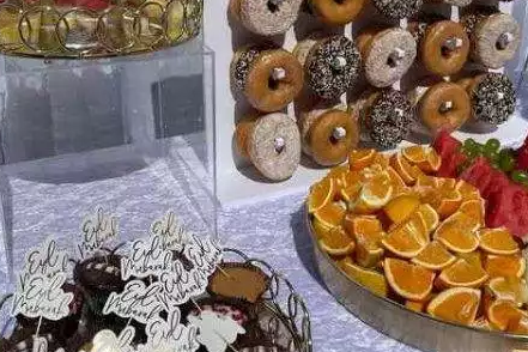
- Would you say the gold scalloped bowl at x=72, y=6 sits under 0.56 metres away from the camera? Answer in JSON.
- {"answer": false}
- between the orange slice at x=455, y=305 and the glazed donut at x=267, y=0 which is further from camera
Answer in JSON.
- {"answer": "glazed donut"}
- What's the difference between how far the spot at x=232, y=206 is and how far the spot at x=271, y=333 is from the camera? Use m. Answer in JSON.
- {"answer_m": 0.36}
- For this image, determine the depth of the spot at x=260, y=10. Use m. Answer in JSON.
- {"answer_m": 1.49}
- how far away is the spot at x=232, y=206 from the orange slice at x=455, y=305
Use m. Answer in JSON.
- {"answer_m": 0.41}
